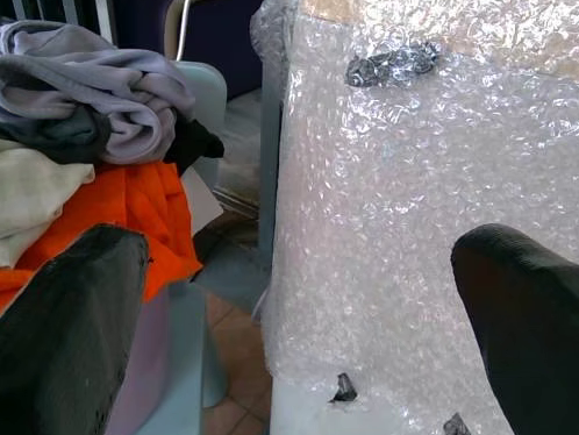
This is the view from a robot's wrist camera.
As seen in the photo, which lies farther from the camera: point (481, 1) or point (186, 268)? Answer in a sentence. Comparing point (186, 268) and point (481, 1), the more distant object is point (186, 268).
As seen in the photo, which lies farther from the camera: point (430, 189) or point (323, 302)? Answer in a sentence. Comparing point (323, 302) and point (430, 189), the more distant object is point (323, 302).
As seen in the photo, which lies farther from the camera: point (394, 128) or point (126, 342)? Answer in a sentence. Comparing point (126, 342) and point (394, 128), the more distant object is point (394, 128).
Estimate the distance from the camera to point (495, 296). (Unit: inches) Answer in a sentence. Point (495, 296) has a depth from the camera of 3.5 inches.
